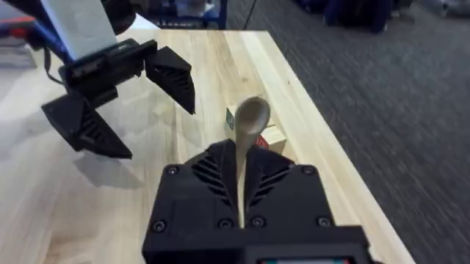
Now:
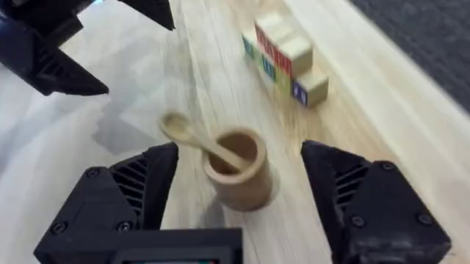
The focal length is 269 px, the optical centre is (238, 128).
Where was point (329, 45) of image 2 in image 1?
[295, 132]
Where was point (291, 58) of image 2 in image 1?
[270, 143]
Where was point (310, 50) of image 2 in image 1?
[284, 140]
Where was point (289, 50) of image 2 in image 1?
[269, 136]
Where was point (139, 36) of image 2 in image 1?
hidden
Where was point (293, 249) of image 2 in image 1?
out of view
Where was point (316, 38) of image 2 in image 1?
[286, 124]
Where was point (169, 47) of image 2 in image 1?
[155, 94]
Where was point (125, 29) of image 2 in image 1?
hidden
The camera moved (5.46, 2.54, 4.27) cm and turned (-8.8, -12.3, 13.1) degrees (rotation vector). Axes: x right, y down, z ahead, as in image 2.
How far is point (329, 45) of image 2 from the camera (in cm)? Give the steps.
In image 1: (295, 132)
Lens distortion: small
Without the rotation = (295, 132) rotated by (8.8, 12.3, -13.1) degrees = (355, 68)
Disparity in x = 355 − 329 = 26 px
Pixels from centre = 355 − 238 = 117 px
Depth = (focal length × move right − pixels from centre × move ahead) / disparity = (269 × 5.46 − 117 × 4.27) / 26 = (1468.74 − 499.59) / 26 = 969.15 / 26 = 37.3 cm
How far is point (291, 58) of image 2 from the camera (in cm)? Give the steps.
In image 1: (270, 143)
Lens distortion: small
Without the rotation = (270, 143) rotated by (8.8, 12.3, -13.1) degrees = (329, 87)
Disparity in x = 329 − 291 = 38 px
Pixels from centre = 329 − 238 = 91 px
Depth = (focal length × move right − pixels from centre × move ahead) / disparity = (269 × 5.46 − 91 × 4.27) / 38 = (1468.74 − 388.57) / 38 = 1080.17 / 38 = 28.4 cm
